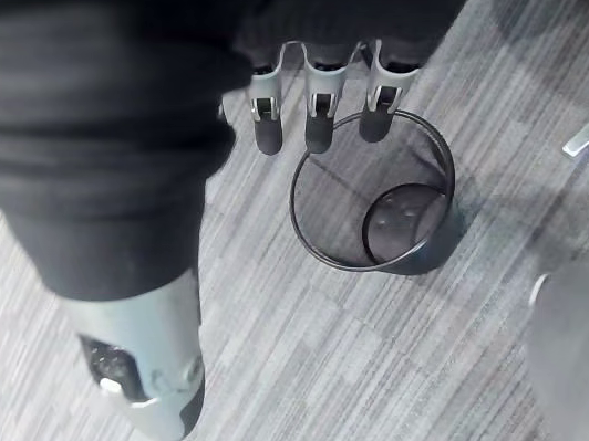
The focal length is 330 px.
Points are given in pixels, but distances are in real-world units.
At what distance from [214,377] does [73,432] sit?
2.300ft

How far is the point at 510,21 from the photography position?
70.5 centimetres

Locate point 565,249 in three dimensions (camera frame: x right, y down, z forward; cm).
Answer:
(43.4, 4.7, 55.2)

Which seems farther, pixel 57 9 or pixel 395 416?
pixel 395 416

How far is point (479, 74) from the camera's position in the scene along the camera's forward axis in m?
0.707

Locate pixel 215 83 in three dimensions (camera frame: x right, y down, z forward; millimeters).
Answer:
(-13, -22, 54)

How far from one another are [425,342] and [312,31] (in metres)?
0.645

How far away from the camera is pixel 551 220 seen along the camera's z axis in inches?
22.53

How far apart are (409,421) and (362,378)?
0.342ft

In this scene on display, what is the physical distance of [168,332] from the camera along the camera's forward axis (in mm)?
62

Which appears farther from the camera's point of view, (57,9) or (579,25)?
(579,25)

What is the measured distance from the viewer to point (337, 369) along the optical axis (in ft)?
2.235

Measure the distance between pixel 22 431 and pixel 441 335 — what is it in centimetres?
169.7

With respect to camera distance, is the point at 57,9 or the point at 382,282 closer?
the point at 57,9

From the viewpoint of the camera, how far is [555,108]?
0.619 metres

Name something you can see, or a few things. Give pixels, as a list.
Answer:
- small black mesh bin [374, 195]

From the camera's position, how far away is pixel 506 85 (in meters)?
0.675

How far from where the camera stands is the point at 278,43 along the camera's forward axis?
7.4 cm
